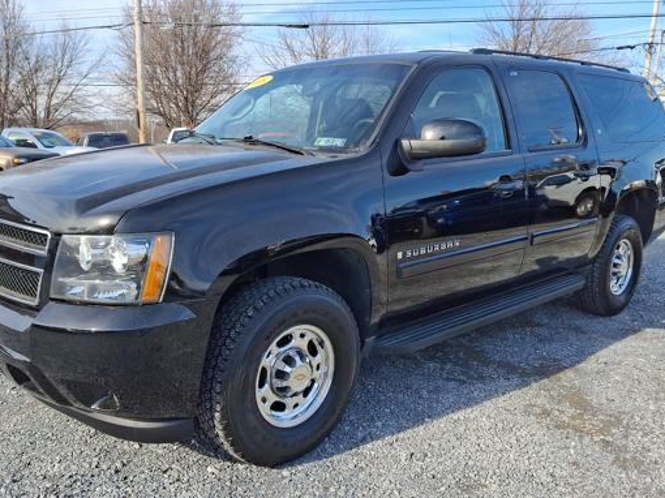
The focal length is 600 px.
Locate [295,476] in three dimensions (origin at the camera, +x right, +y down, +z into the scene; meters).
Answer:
(-0.17, 1.02, 2.71)

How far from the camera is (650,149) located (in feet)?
17.1

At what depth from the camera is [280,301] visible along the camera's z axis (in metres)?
2.59

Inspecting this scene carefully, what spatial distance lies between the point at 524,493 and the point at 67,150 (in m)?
16.7

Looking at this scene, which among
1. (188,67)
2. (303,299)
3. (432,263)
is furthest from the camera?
(188,67)

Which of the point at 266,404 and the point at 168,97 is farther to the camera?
the point at 168,97

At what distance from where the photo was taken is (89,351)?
2.20 meters

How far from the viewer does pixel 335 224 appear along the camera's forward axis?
2768 millimetres

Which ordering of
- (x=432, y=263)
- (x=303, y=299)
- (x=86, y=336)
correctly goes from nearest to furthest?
(x=86, y=336), (x=303, y=299), (x=432, y=263)

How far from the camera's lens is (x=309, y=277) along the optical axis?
3.06 metres

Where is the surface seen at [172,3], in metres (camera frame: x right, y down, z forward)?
(-9.09, -13.98, 33.77)

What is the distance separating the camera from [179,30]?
3291cm

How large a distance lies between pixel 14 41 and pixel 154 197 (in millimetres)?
43498

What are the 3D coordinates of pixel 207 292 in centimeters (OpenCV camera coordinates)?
(-49, 17, 236)

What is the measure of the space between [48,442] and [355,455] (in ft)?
4.84

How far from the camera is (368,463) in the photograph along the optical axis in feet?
9.26

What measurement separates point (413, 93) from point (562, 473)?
203cm

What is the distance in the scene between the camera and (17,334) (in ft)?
7.67

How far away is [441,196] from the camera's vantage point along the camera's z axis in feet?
10.7

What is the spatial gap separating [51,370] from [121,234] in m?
0.60

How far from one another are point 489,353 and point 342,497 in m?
2.01

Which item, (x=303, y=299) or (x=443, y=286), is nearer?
(x=303, y=299)

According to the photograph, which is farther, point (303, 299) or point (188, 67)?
point (188, 67)
